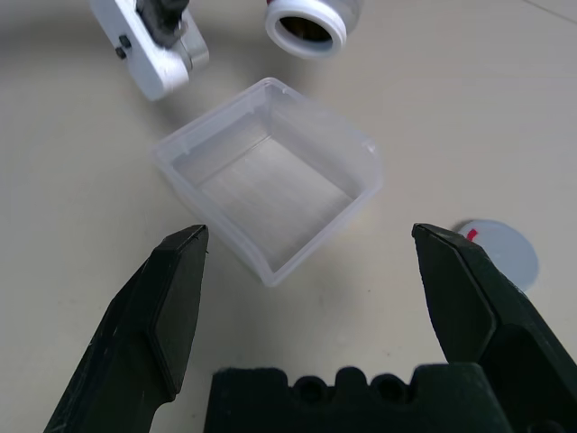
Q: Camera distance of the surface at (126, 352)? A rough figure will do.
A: Its depth is about 7cm.
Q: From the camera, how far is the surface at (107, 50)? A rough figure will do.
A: Somewhere near 32cm.
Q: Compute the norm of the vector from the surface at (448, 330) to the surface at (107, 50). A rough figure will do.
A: Just about 36cm.
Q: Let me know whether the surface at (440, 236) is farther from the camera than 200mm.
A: Nope.
